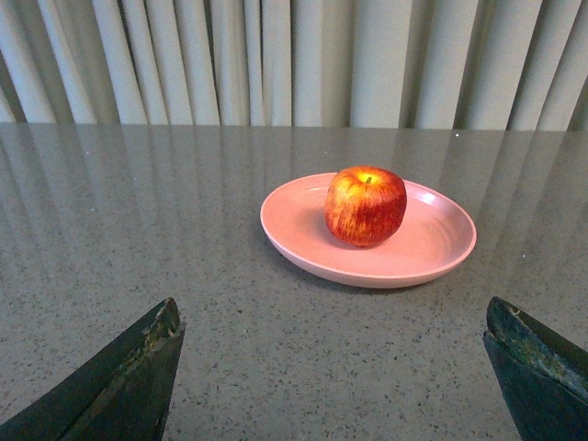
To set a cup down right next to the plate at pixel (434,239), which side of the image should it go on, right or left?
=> Right.
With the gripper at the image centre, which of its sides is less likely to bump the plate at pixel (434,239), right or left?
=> Left.
